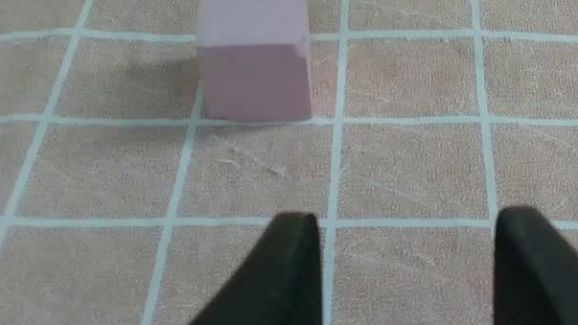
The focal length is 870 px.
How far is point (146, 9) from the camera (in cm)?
33.5
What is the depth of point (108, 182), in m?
0.275
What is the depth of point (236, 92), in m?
0.281
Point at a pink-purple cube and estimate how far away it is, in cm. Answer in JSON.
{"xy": [256, 49], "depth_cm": 26.8}
